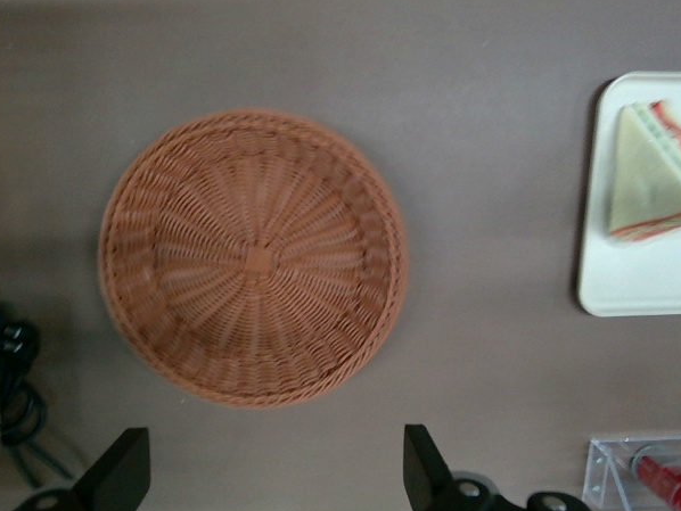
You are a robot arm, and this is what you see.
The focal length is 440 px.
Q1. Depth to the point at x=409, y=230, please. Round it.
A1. 48 cm

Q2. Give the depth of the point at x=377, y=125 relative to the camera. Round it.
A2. 46 cm

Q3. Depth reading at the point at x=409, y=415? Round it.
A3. 53 cm

